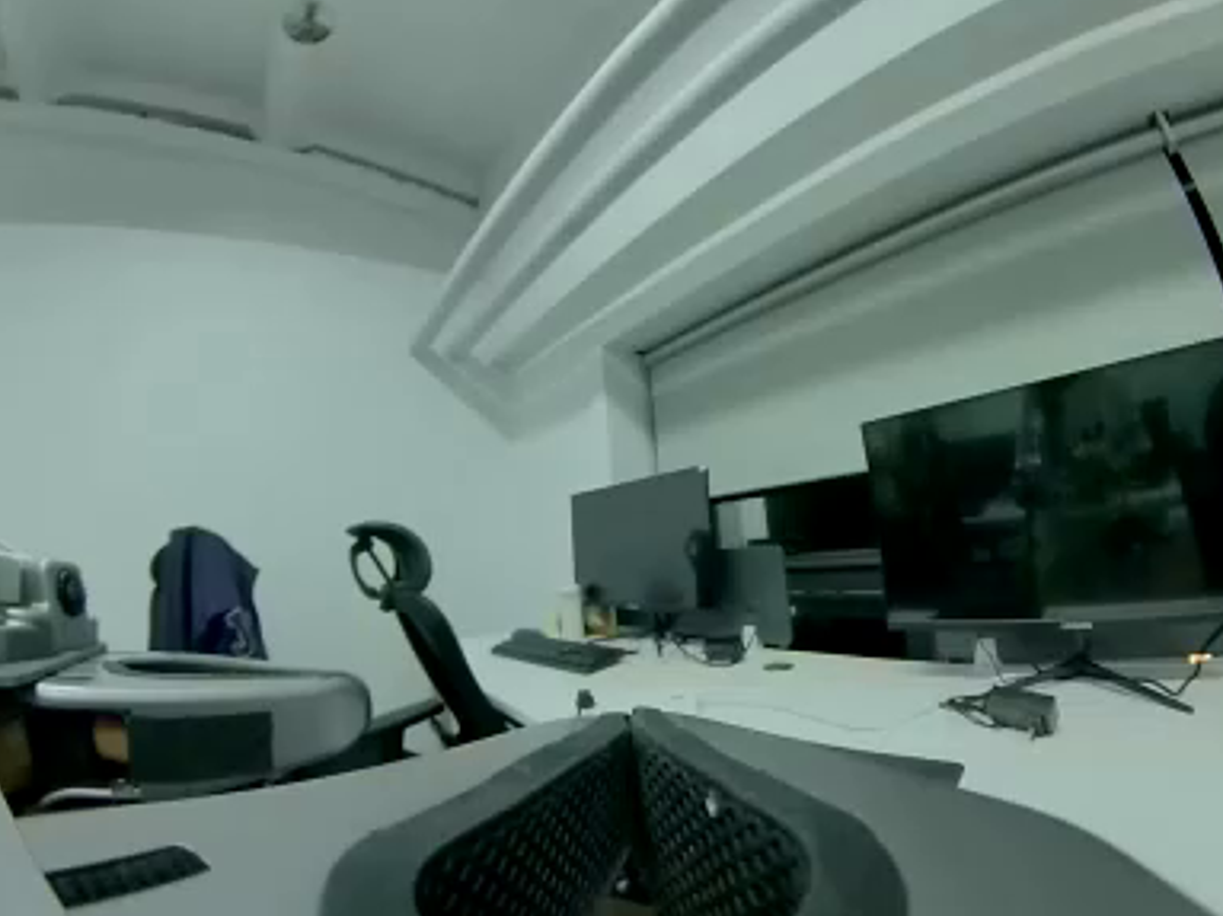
> the large monitor located at (646, 534) broader than 80 centimetres
no
> Judging from the image, how far is the large monitor located at (646, 534) from the keyboard located at (531, 646)? In cm, please. Tell me briefly.
My estimate is 44 centimetres.
> How far away does the large monitor located at (646, 534) sit from the point where this was shot? In cm, please. Tell me briefly.
Around 126 centimetres.
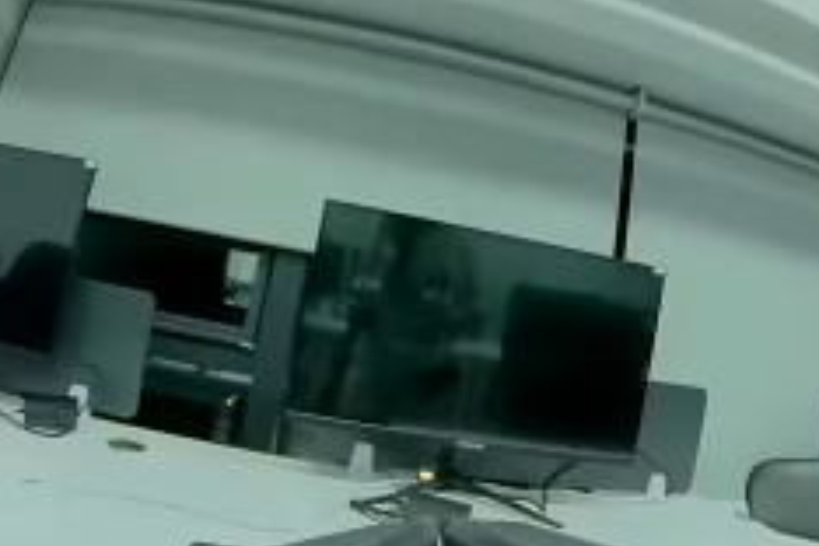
> How far away does the large monitor located at (442, 334) sit from the point where this was shot? In cm, please. Tell me briefly.
Around 84 centimetres.
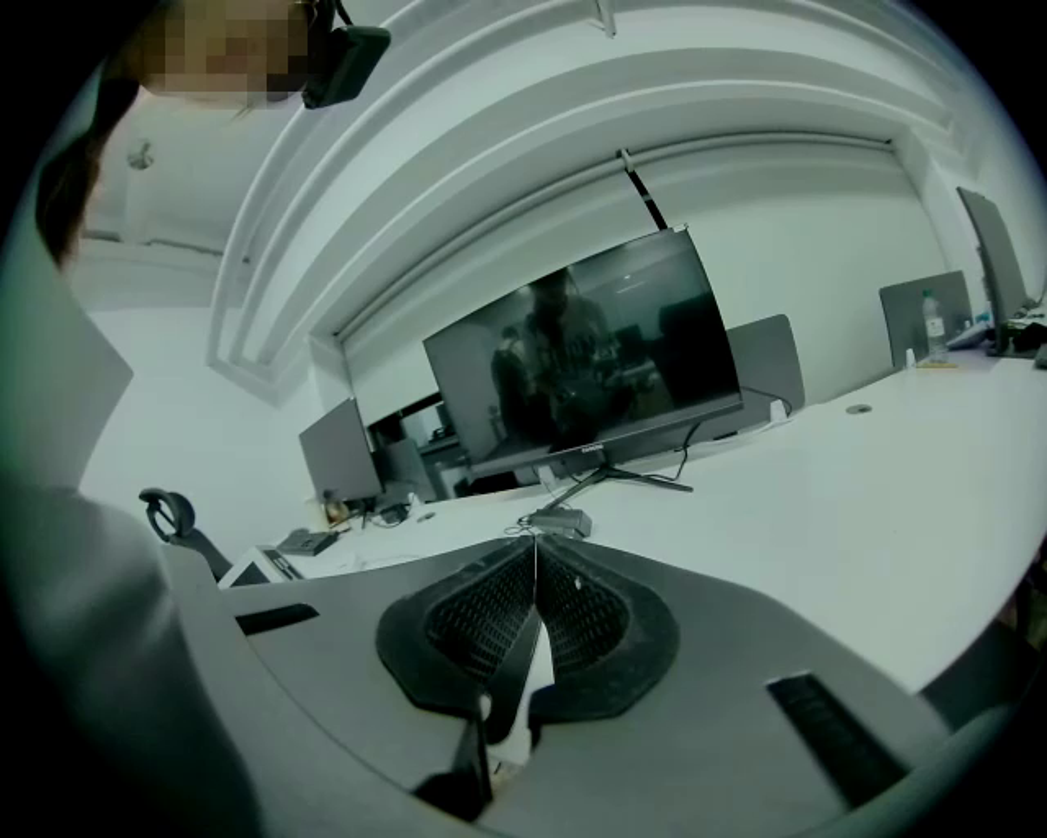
> How far away does the large monitor located at (612, 347) sit from the point where this was shot? In cm, please. Tell me briefly.
Around 43 centimetres.
